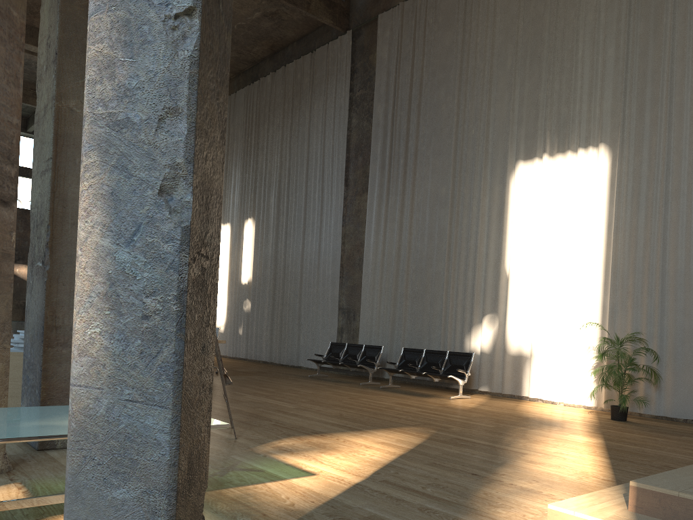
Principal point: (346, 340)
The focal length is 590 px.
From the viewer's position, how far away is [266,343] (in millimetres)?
17467

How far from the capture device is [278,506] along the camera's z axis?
3626 millimetres

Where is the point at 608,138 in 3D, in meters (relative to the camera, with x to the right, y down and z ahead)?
(4.33, -3.34, 9.83)

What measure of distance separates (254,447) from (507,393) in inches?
273

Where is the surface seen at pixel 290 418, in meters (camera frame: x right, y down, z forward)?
(-0.67, 0.94, 7.18)

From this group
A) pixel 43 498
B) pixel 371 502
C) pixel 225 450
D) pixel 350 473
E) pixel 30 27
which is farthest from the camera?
pixel 30 27

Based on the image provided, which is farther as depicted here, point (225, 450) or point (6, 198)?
point (225, 450)

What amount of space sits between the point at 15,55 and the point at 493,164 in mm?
9194

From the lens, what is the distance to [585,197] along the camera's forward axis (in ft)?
33.0

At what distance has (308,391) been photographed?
1054cm

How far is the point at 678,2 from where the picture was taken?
9063 mm

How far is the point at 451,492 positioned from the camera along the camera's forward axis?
417cm

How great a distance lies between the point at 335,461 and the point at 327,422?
2.06m

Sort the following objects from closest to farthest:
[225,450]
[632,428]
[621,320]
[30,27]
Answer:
[225,450]
[632,428]
[621,320]
[30,27]

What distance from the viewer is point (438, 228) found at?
12.5 m

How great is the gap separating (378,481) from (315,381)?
27.1 ft

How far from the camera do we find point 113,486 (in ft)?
5.45

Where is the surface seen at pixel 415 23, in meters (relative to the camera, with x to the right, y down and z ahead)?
(1.53, -7.07, 13.26)

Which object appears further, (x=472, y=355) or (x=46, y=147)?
(x=472, y=355)

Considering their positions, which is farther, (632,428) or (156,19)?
(632,428)

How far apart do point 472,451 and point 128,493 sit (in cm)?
452

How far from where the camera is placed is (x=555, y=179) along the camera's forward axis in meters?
10.5

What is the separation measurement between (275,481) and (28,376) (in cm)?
242
